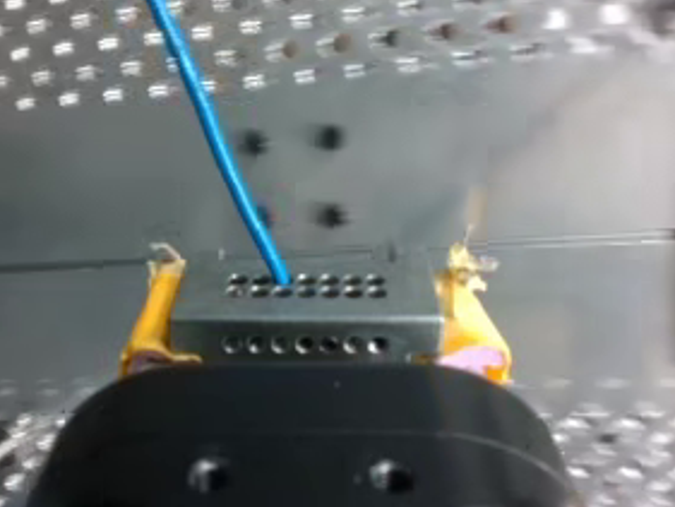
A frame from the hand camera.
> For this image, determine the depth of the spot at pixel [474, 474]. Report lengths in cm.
The camera is 7 centimeters from the spot at pixel [474, 474].
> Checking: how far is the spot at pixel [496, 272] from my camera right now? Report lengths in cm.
Somewhere near 28 centimeters.
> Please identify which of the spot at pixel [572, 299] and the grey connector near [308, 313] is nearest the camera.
Looks like the grey connector near [308, 313].
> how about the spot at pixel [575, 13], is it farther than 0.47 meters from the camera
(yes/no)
no
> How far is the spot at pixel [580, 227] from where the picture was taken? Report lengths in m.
0.27 meters, roughly.
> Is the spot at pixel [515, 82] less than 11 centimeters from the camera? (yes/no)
no
